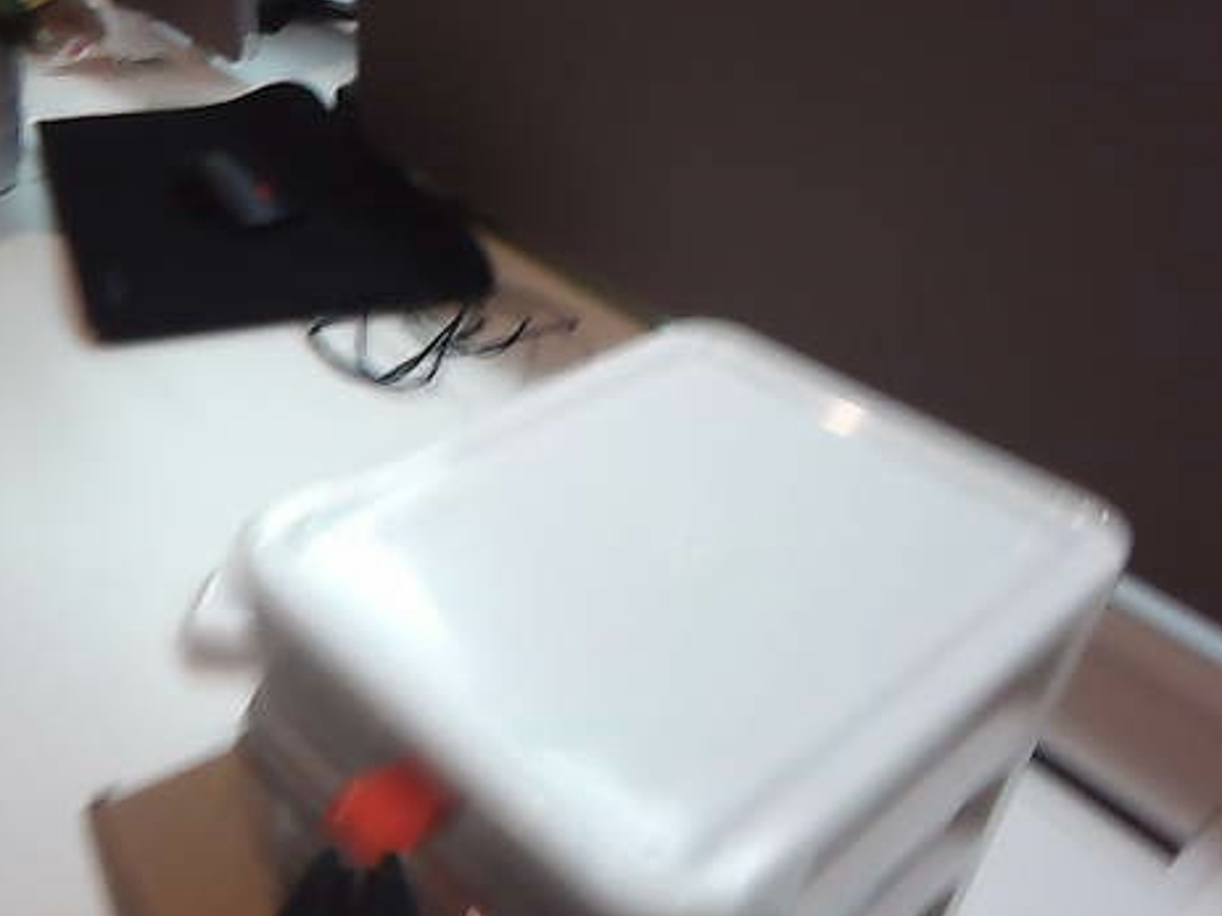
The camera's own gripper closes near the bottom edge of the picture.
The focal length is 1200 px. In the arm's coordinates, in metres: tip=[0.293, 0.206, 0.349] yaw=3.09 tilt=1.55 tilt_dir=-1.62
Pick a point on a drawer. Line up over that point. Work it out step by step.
Drawer: pixel (698, 653)
Going straight down, the gripper lands: below the image
Error right in the image ~ 0.058 m
Error up in the image ~ 0.119 m
Image right, in the arm's axes = (cos(yaw), sin(yaw)) = (cos(3.09), sin(3.09)) = (-0.999, 0.052)
Image up, in the arm's axes = (-sin(yaw), cos(yaw)) = (-0.052, -0.999)
Move = error right * image right + error up * image up = 0.058 * (-0.999, 0.052) + 0.119 * (-0.052, -0.999) = (-0.064, -0.116) m
Target = tip + move = (0.293, 0.206) + (-0.064, -0.116) = (0.229, 0.090) m
Distance to move = sqrt((-0.064)**2 + (-0.116)**2) = 0.132 m
Lined up before the move (within 0.02 m)? 0.132 >= 0.02, so no
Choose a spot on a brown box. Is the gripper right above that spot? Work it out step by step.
Brown box: pixel (183, 877)
Going straight down, the gripper lands: below the image
Error right in the image ~ -0.063 m
Error up in the image ~ 0.172 m
Image right, in the arm's axes = (cos(yaw), sin(yaw)) = (cos(3.09), sin(3.09)) = (-0.999, 0.052)
Image up, in the arm's axes = (-sin(yaw), cos(yaw)) = (-0.052, -0.999)
Move = error right * image right + error up * image up = -0.063 * (-0.999, 0.052) + 0.172 * (-0.052, -0.999) = (0.054, -0.175) m
Target = tip + move = (0.293, 0.206) + (0.054, -0.175) = (0.347, 0.031) m
Distance to move = sqrt(0.054**2 + (-0.175)**2) = 0.183 m
Lined up (within 0.02 m)? 0.183 >= 0.02, so no
